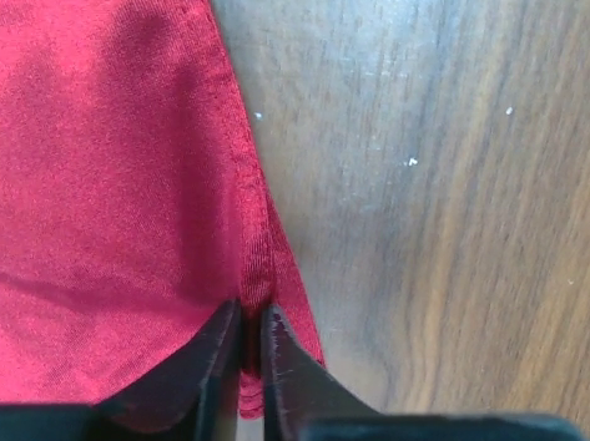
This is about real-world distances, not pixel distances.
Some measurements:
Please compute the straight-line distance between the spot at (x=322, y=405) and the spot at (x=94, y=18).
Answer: 10.6 cm
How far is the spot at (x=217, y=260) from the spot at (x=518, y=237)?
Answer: 9.6 cm
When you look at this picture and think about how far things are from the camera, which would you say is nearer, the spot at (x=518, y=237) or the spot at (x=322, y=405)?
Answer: the spot at (x=322, y=405)
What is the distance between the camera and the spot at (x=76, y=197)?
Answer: 13.7 cm
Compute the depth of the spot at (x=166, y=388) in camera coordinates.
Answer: 8.1 cm
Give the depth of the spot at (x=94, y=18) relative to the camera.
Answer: 12.0 cm
